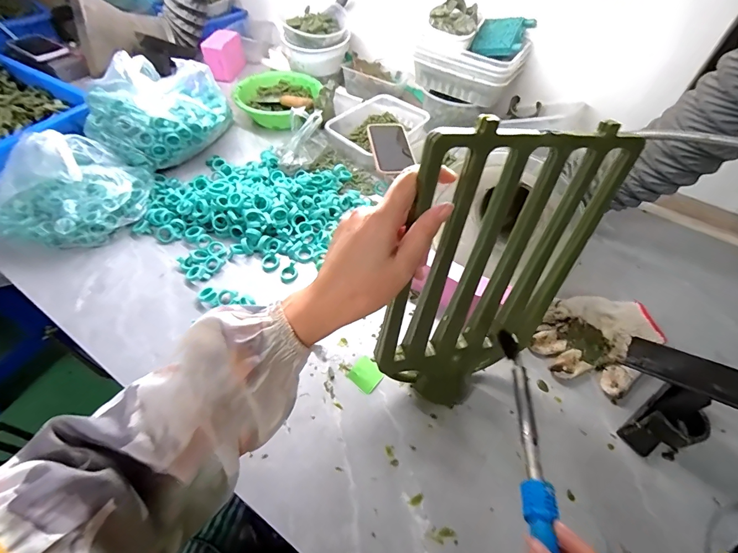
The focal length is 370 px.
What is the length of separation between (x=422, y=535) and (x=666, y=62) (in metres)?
0.922

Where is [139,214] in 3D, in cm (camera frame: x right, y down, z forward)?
(-40.5, -11.0, 65.8)

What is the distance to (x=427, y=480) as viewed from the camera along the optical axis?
17.00 inches

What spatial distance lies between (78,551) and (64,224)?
539 millimetres

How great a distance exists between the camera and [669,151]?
513mm

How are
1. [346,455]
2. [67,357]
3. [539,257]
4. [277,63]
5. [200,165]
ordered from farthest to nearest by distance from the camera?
[67,357]
[277,63]
[200,165]
[346,455]
[539,257]

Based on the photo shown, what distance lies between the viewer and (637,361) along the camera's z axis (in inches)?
18.89

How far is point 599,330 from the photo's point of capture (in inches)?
21.89

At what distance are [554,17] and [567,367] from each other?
685 millimetres

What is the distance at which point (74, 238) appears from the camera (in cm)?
60.7

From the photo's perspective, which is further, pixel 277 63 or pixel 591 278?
pixel 277 63

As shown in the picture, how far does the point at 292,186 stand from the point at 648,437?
0.650 metres

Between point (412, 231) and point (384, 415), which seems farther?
point (384, 415)

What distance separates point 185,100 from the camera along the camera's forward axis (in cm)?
69.5

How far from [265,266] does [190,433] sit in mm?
372

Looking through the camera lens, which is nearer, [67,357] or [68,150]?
[68,150]

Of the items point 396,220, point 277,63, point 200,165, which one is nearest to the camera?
point 396,220

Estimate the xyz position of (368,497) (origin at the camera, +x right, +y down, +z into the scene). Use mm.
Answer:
(0, 247, 417)

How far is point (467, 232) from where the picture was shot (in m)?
0.748

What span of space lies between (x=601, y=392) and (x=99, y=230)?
0.805 m

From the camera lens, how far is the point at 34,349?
1224 mm

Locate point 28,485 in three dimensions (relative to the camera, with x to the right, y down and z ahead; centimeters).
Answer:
(-21.2, 13.0, 23.3)

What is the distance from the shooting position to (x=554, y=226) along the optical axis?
1.171 ft
